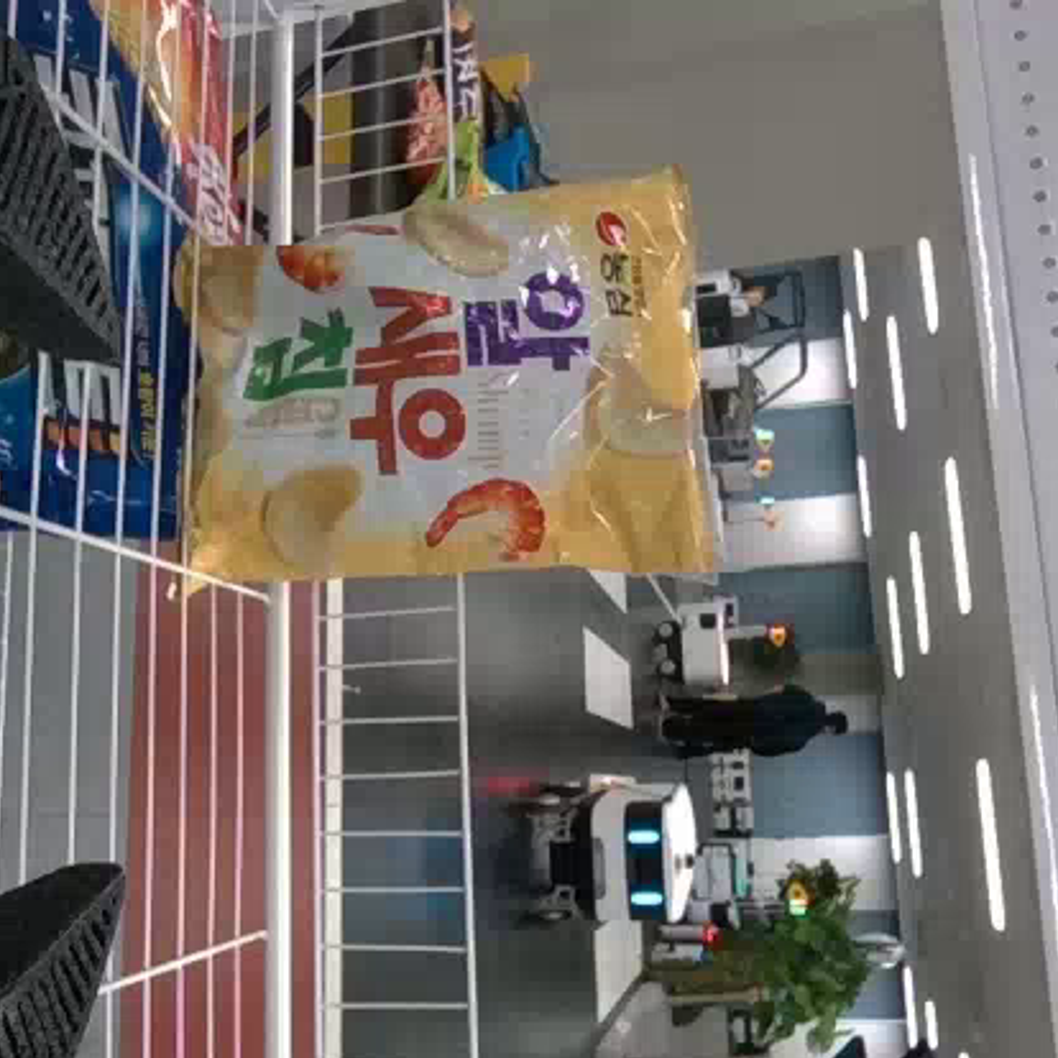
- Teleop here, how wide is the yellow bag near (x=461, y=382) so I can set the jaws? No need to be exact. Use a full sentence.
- The real-world width of the yellow bag near (x=461, y=382) is close to 218 mm.
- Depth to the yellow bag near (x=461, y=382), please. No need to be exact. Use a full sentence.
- The picture puts the yellow bag near (x=461, y=382) at a depth of 417 mm.
